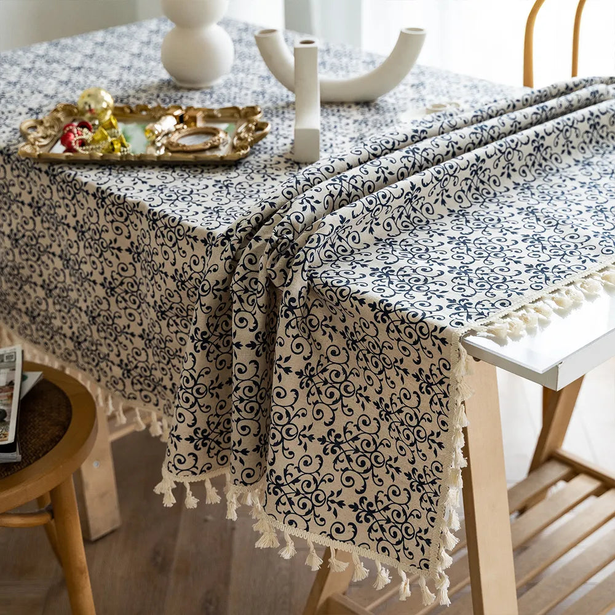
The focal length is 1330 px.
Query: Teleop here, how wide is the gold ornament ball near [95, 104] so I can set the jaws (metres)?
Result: 0.05
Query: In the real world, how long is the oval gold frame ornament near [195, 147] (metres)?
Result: 0.09
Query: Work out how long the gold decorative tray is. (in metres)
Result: 0.37
